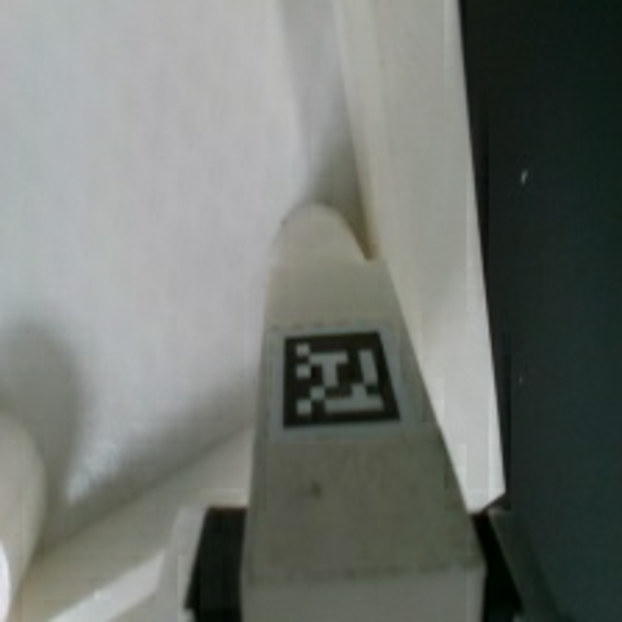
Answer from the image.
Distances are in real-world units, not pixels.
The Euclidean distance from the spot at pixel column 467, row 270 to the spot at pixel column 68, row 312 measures 120 millimetres.
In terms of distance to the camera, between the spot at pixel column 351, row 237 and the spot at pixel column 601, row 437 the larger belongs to the spot at pixel column 601, row 437.
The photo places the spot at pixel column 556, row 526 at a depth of 179 millimetres.
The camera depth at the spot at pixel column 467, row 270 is 122 millimetres.
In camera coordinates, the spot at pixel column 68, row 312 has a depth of 137 millimetres.
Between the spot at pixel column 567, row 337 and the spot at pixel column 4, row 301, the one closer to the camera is the spot at pixel column 4, row 301.
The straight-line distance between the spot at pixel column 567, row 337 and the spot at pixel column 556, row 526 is 47 millimetres.
